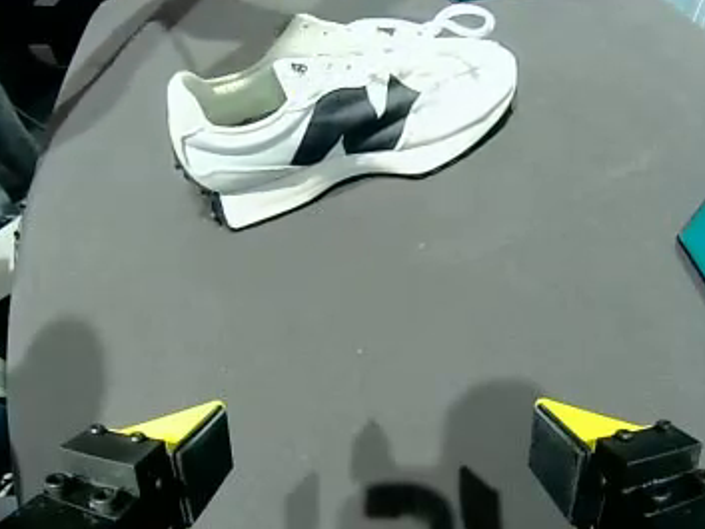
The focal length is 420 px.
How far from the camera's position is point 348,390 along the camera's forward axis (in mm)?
263

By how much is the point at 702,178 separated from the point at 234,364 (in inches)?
16.81

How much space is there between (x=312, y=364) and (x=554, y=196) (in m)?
0.222

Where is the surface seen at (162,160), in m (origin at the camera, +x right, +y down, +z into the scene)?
(-0.199, -0.107, 0.402)

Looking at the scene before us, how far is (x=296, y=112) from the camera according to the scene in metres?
0.269

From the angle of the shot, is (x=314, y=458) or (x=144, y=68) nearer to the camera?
(x=314, y=458)

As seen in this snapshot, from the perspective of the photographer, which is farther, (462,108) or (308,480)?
(462,108)

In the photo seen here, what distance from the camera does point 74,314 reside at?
33.0 cm

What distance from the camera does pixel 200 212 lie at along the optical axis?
35.6cm

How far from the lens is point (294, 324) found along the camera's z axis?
291mm

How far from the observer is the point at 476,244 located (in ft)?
0.972

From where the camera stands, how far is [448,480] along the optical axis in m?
0.225

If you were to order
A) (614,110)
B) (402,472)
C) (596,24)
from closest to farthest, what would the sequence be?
(402,472), (614,110), (596,24)

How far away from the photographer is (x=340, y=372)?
0.269 metres

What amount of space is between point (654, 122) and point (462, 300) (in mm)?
277

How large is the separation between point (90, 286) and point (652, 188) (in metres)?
0.506

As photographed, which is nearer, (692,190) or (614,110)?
(692,190)

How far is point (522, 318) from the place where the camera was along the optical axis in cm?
26.4

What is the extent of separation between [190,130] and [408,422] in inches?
9.47

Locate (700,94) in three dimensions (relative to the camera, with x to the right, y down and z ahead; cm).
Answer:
(39.0, -19.3, 33.1)

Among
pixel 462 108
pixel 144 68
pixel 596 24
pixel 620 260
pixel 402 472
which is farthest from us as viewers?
pixel 144 68

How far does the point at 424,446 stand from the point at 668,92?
0.433 meters

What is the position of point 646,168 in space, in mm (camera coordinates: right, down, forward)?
(256, -84, 300)
